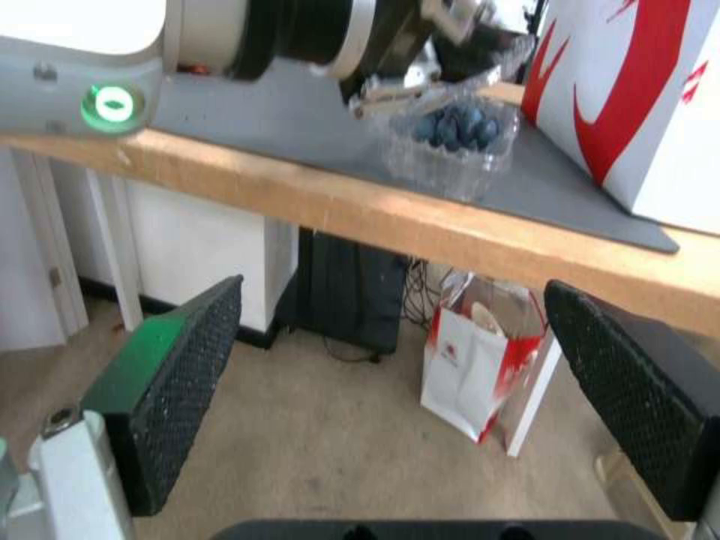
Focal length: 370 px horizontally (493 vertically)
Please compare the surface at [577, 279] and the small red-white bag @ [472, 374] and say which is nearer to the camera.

The surface at [577, 279] is nearer the lens.

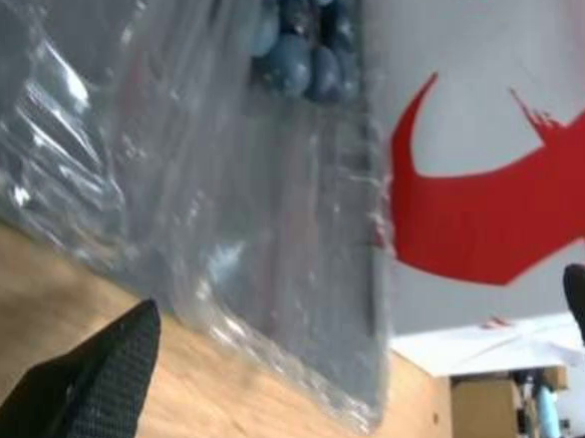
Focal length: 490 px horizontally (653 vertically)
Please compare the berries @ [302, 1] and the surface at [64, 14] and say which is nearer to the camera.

The surface at [64, 14] is nearer the lens.

